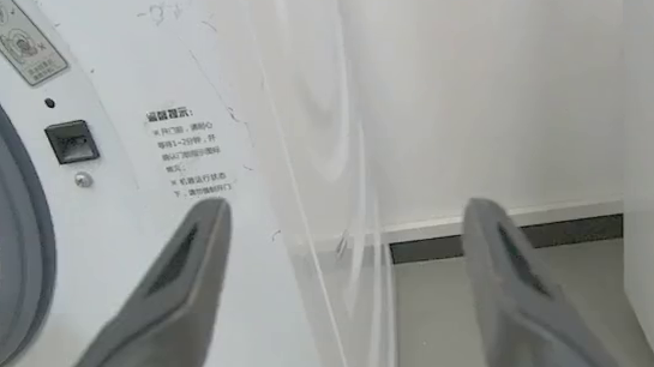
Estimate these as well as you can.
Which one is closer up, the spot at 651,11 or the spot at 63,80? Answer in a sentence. The spot at 63,80 is nearer.
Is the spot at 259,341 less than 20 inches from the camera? yes
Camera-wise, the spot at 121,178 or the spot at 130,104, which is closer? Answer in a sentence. The spot at 130,104 is closest.
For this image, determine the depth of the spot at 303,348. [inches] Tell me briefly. 13.2 inches from the camera.
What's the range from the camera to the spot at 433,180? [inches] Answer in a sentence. I'd say 33.8 inches.
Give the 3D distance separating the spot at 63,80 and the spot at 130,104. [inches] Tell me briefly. Close to 1.8 inches.
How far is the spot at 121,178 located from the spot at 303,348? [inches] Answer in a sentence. They're about 5.4 inches apart.
